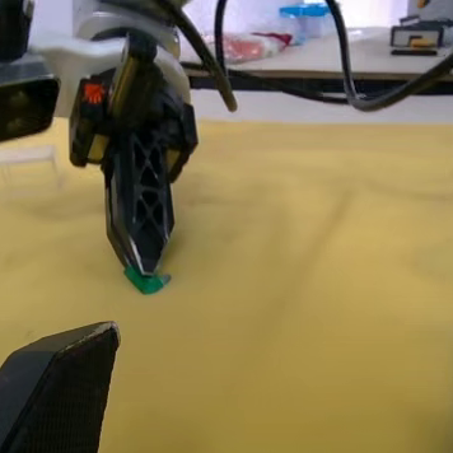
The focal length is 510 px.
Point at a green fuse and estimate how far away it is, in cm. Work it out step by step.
Pixel: (153, 284)
Edge pixels: (128, 278), (163, 286)
Size in the image = sqrt((163 - 128)^2 + (286 - 278)^2) = 36 px
True size ≈ 1.7 cm
Depth = focal length * true size / size in the image = 510 * 1.7 / 36 = 24.1 cm
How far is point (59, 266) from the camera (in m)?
0.244
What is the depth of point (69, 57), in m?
0.242
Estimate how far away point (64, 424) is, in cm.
7.4
